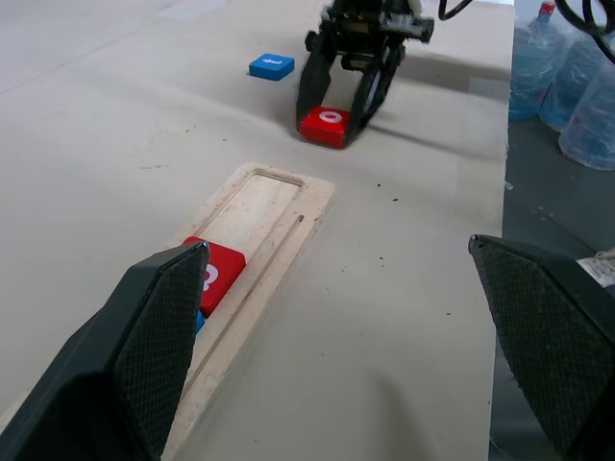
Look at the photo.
- Work out how far the spot at 267,67 is from the camera's viewpoint. I need it in cm. Number only.
= 31.4
- Work out how far the spot at 164,380 is from the camera's viewpoint. I need it in cm. Number only.
= 7.2
- Work out how far the spot at 324,435 is from the camera's viewpoint. I need it in cm. Number only.
= 12.8
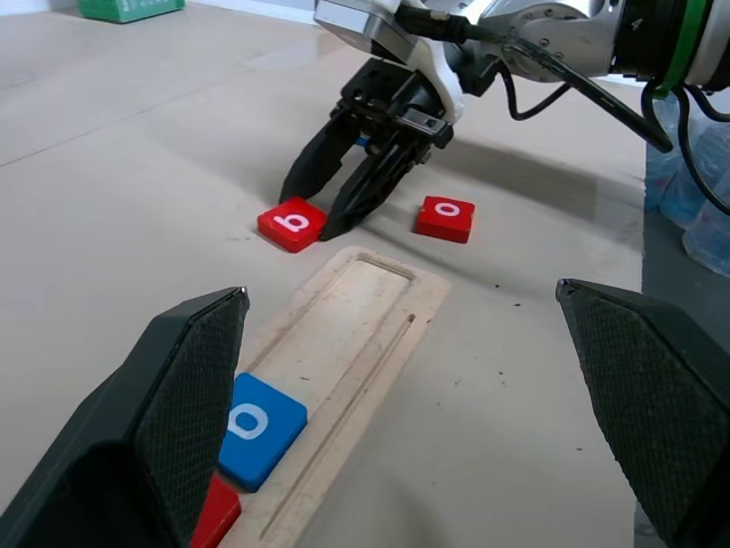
- Work out how far the spot at 163,159 is from the camera's viewpoint. I need it in cm. Number only.
= 29.8
- Work out how far the spot at 464,389 is from the camera's viewpoint. I need it in cm. Number only.
= 17.9
- Work out how far the spot at 421,454 is from the camera's viewpoint. I need it in cm. Number only.
= 15.7
